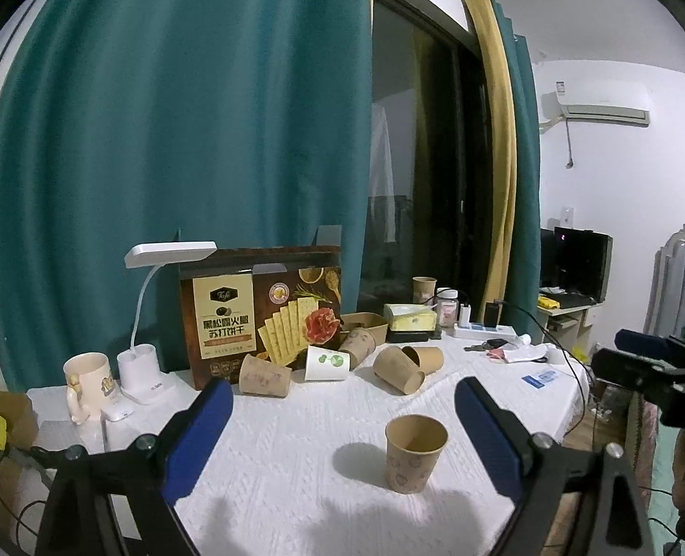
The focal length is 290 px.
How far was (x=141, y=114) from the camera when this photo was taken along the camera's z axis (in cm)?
39.9

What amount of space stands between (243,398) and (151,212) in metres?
0.395

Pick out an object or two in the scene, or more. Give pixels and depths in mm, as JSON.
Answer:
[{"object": "white-clothed bench", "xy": [298, 496], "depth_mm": 267}]

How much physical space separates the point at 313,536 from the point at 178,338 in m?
0.500

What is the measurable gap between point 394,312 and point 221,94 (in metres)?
0.656

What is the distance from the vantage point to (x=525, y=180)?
1066mm

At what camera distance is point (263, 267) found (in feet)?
1.698

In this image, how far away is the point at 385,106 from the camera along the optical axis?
61.01 inches

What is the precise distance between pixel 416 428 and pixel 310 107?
0.678 meters

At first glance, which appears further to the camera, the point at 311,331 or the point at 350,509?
the point at 311,331

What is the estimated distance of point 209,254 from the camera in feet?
1.410

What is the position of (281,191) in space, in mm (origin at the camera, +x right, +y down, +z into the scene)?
(-143, -204, 657)

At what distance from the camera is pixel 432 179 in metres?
1.378

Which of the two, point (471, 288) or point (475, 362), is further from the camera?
point (471, 288)

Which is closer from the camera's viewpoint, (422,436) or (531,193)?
(422,436)

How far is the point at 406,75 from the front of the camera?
4.615ft

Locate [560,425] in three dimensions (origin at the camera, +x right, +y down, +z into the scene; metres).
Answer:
(0.390, 0.254, 0.360)

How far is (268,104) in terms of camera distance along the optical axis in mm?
574
